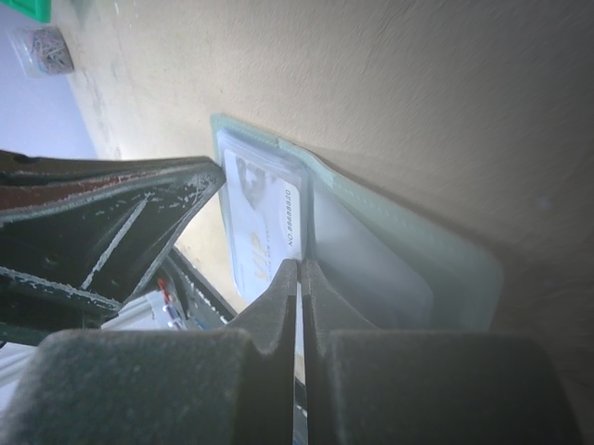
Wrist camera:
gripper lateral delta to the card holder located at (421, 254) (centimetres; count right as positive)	3.5
